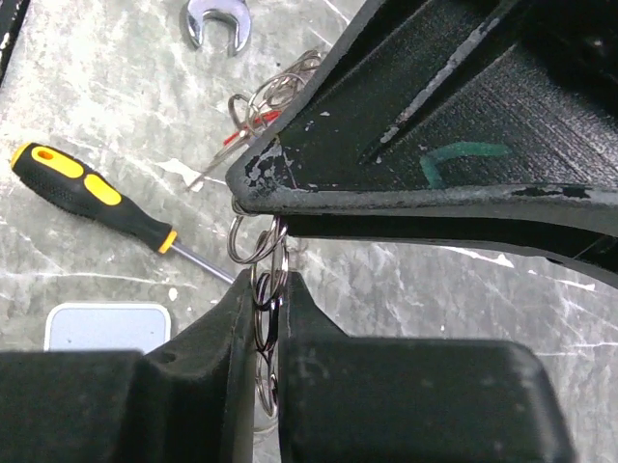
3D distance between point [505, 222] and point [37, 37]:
30 cm
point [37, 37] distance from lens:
26 cm
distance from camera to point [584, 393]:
43 cm
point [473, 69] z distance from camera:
9 cm
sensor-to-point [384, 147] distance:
9 cm
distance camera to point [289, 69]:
32 cm
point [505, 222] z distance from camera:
11 cm
